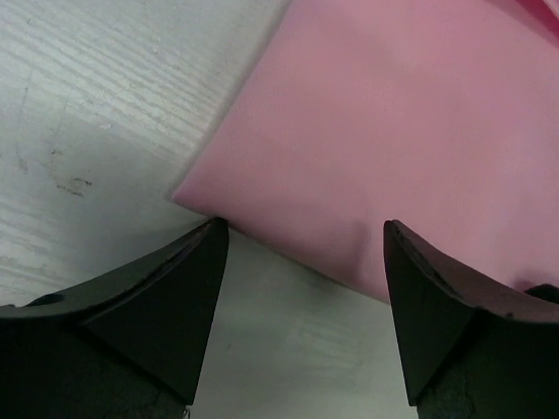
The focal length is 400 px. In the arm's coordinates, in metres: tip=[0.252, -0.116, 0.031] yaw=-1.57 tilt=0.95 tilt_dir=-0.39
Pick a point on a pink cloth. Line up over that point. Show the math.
Pink cloth: at (445, 85)
Spot straight below the gripper: (288, 221)
Offset right in the image ≈ 0.081 m
Offset up in the image ≈ 0.063 m
Image right, in the arm's axes = (cos(yaw), sin(yaw)) = (cos(-1.57), sin(-1.57)) = (0.001, -1.000)
Image up, in the arm's axes = (-sin(yaw), cos(yaw)) = (1.000, 0.001)
Move = offset right · image right + offset up · image up = 0.081 · (0.001, -1.000) + 0.063 · (1.000, 0.001) = (0.063, -0.081) m
Goal = tip + move = (0.252, -0.116) + (0.063, -0.081) = (0.315, -0.197) m
Length of the move = √(0.063² + (-0.081)²) = 0.103 m
Lined up already (within 0.02 m)? 0.103 ≥ 0.02, so no
